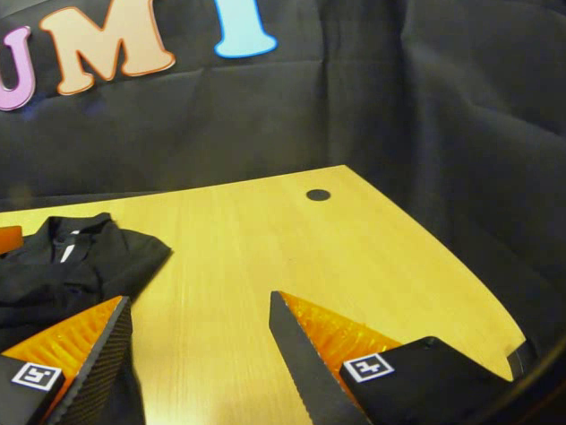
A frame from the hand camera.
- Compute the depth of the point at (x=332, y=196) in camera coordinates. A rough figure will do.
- 63 cm
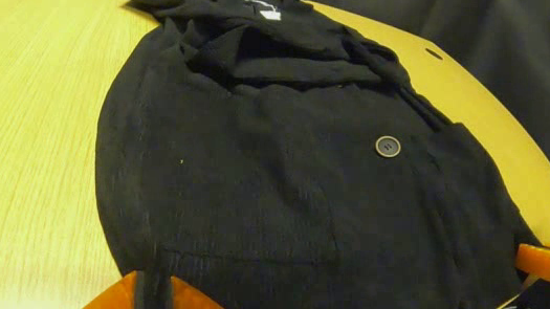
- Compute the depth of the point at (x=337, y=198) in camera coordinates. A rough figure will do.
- 21 cm
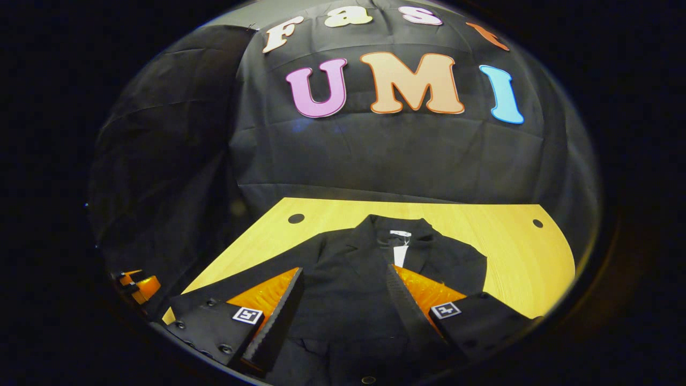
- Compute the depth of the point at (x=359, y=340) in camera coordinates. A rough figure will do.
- 19 cm
